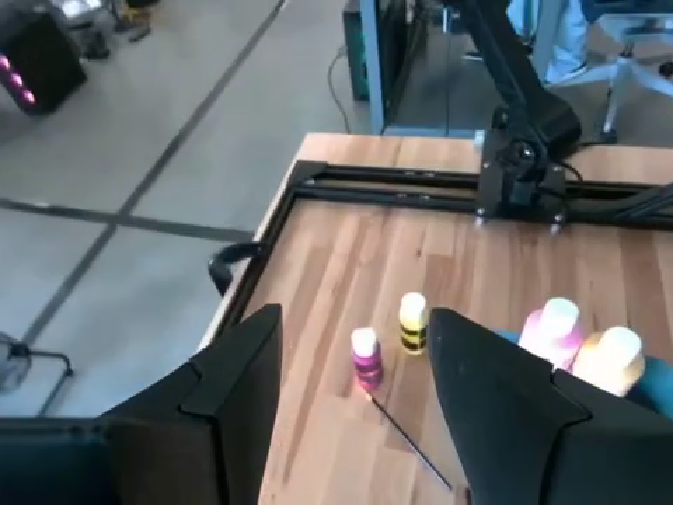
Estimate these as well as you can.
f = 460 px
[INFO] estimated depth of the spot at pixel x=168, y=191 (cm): 219
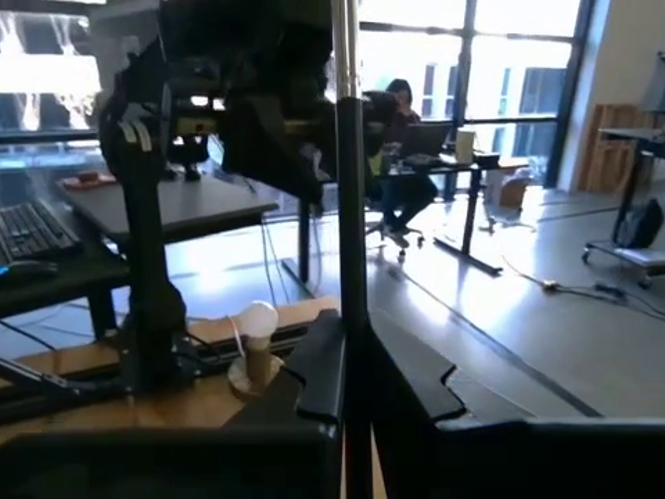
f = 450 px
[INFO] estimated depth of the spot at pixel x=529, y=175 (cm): 481
